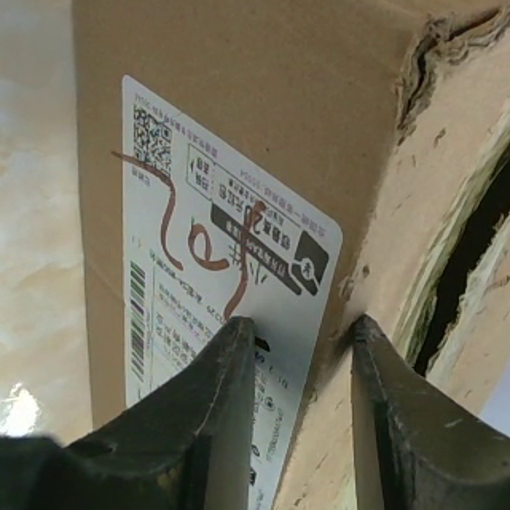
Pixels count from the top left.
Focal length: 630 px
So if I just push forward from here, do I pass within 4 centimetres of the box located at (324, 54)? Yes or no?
No

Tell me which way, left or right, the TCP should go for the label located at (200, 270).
Left

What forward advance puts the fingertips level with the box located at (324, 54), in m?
Approx. 0.01 metres

